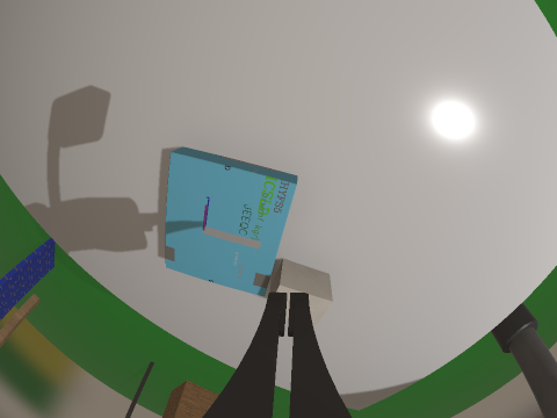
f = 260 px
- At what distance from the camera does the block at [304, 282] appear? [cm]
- 23cm
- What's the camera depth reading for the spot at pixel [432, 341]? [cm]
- 30cm
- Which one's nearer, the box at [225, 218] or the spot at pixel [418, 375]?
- the box at [225, 218]
